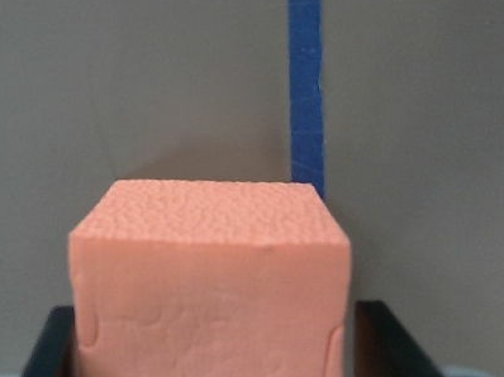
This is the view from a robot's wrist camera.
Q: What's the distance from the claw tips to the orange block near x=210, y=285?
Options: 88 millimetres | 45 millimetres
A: 45 millimetres
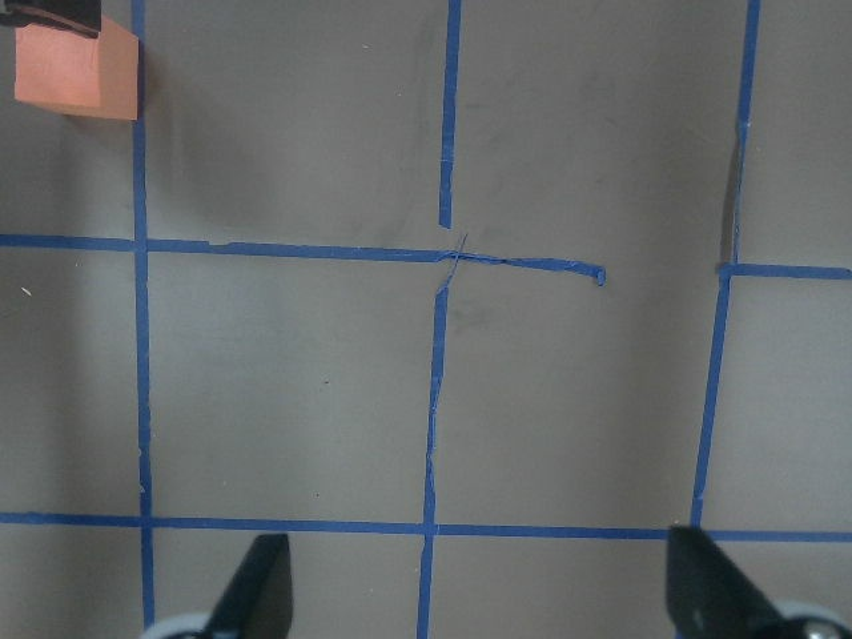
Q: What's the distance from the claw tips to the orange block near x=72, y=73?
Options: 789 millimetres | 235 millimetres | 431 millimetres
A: 431 millimetres
